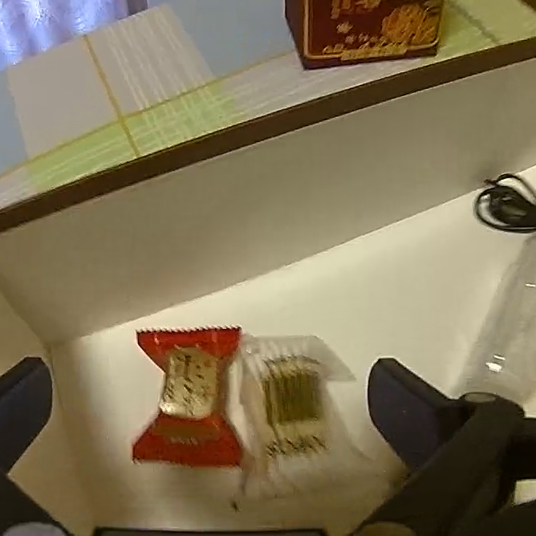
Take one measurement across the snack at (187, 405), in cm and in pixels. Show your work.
Actual size ≈ 6.5 cm
Opposite edges: (187, 330), (187, 464)
Size in pixels = 464 - 330 = 134 px
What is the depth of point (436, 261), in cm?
32.0
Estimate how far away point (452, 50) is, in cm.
42.3
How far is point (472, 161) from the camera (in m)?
0.315
